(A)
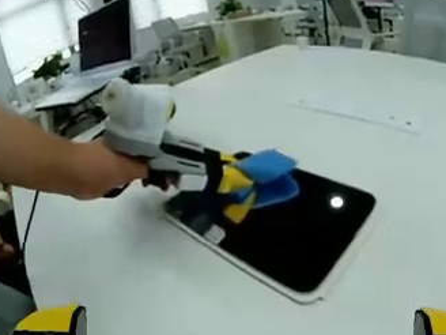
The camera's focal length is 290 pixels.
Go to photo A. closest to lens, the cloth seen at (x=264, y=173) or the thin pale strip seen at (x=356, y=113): The cloth
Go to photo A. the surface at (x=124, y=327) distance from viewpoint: 0.232 meters
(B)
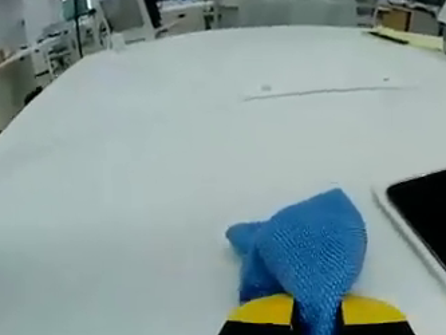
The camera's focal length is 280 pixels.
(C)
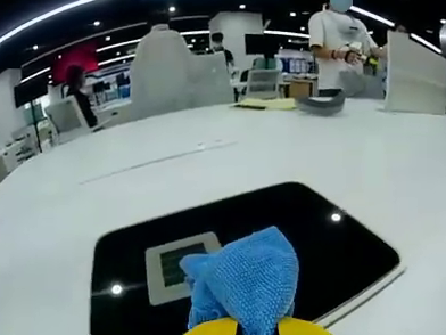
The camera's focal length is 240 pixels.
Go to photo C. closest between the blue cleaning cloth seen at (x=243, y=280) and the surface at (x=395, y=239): The blue cleaning cloth seen at (x=243, y=280)
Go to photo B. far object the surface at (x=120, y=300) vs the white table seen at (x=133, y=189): The white table seen at (x=133, y=189)
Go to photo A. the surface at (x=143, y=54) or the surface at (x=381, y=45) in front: The surface at (x=381, y=45)
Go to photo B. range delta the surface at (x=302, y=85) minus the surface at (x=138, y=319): 0.233 meters
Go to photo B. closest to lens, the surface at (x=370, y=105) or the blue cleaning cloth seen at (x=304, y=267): The blue cleaning cloth seen at (x=304, y=267)
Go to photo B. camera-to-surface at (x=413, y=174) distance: 0.196 meters
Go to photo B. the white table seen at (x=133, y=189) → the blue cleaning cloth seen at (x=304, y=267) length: 0.169 meters
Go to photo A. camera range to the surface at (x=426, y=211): 0.263 meters
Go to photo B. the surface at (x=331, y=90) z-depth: 0.353 meters
